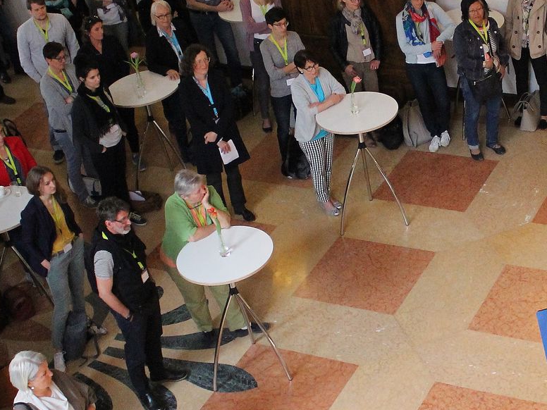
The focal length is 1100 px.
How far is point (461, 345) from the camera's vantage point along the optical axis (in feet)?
24.8

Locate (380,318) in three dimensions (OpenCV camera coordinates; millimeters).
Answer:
(777, 823, 7976)

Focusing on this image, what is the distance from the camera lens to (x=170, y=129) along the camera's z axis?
9968 millimetres

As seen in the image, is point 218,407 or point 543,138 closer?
point 218,407

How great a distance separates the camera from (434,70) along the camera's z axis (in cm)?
963

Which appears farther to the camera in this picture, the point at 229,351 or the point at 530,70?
the point at 530,70

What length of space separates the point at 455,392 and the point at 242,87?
16.4 feet

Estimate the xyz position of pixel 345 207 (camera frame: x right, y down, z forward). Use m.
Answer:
(0.62, 0.02, 9.36)

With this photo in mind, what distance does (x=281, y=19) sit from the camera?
9145 millimetres

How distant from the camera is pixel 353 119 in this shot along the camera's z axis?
8.54 metres

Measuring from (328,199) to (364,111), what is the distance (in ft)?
3.17

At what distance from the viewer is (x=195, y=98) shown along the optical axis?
28.4 ft

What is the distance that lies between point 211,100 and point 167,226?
1.72m

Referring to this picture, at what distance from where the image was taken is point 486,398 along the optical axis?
7.05 meters

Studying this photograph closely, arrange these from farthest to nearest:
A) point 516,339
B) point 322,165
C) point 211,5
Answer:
point 211,5
point 322,165
point 516,339

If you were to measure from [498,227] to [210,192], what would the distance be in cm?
236

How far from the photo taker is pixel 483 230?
8.73 m

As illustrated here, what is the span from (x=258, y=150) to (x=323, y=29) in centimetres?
133

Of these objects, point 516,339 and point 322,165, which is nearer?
point 516,339

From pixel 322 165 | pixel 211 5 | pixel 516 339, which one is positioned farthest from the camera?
pixel 211 5

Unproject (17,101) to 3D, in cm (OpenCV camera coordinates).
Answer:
(-273, -113, 1233)

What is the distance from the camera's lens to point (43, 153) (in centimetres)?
1114

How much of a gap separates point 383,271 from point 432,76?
211 centimetres
